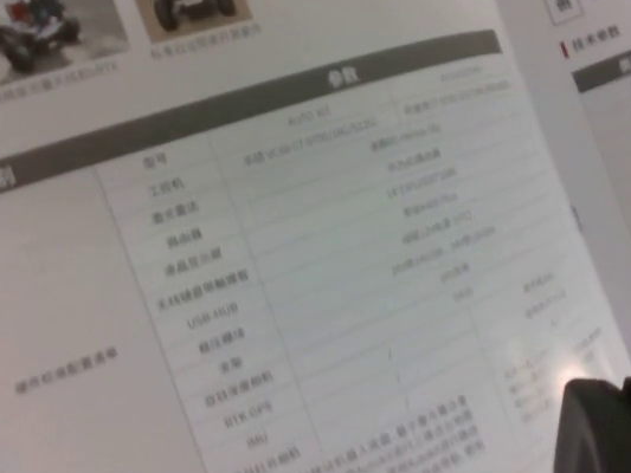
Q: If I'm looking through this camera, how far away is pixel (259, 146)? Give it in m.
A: It's roughly 0.213m from the lens.
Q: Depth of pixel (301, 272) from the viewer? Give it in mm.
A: Close to 211mm.
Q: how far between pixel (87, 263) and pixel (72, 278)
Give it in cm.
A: ~0.5cm
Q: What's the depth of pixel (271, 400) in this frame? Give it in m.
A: Around 0.202m.
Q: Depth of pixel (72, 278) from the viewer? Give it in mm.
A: The camera is 193mm from pixel (72, 278).
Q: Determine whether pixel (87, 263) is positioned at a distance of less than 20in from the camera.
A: Yes
